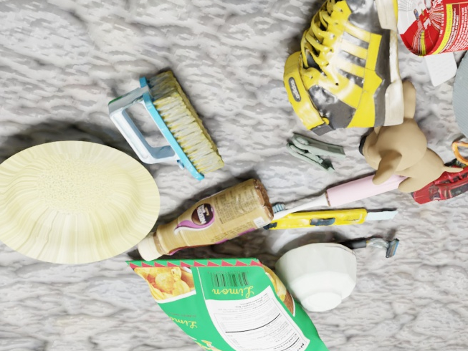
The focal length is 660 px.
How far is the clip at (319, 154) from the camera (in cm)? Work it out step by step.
Opposite edges: (287, 139), (344, 156)
Actual span across the line of sight ≈ 7.2 cm
Span in the image = √((344 - 287)² + (156 - 139)²) = 59 px
Distance = focal length · actual span / span in the image = 660 · 7.2 / 59 = 80.5 cm
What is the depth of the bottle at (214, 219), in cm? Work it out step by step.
Opposite edges: (138, 251), (269, 198)
Actual span across the line of sight ≈ 17.2 cm
Span in the image = √((269 - 138)² + (251 - 198)²) = 141 px
Distance = focal length · actual span / span in the image = 660 · 17.2 / 141 = 80.5 cm
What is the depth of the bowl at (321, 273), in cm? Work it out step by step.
Opposite edges: (275, 271), (357, 271)
Actual span across the line of sight ≈ 11.2 cm
Span in the image = 357 - 275 = 82 px
Distance = focal length · actual span / span in the image = 660 · 11.2 / 82 = 90.1 cm
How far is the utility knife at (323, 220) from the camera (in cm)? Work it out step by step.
Opposite edges: (273, 221), (397, 212)
Actual span across the line of sight ≈ 16.8 cm
Span in the image = √((397 - 273)² + (221 - 212)²) = 124 px
Distance = focal length · actual span / span in the image = 660 · 16.8 / 124 = 89.4 cm
